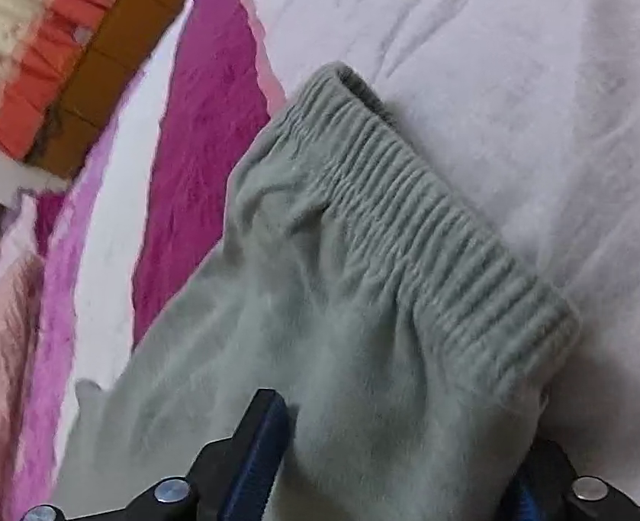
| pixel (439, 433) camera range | 0.09 m |
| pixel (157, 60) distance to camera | 1.09 m |
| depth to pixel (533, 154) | 0.10 m |
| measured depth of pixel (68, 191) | 1.80 m |
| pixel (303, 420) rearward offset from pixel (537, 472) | 0.04 m |
